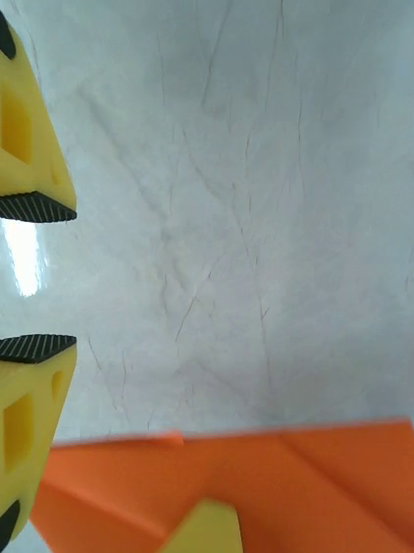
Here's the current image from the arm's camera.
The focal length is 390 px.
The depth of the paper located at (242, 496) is six inches.
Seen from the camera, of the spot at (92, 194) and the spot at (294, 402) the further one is the spot at (294, 402).
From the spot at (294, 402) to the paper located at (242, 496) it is four inches.
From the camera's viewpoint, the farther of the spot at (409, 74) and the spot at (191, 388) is the spot at (191, 388).
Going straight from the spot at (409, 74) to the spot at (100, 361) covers eight inches.
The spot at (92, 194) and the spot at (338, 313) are six inches apart.
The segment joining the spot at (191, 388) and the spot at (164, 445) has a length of three inches.
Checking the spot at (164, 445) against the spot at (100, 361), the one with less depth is the spot at (164, 445).
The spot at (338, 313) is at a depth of nine inches.
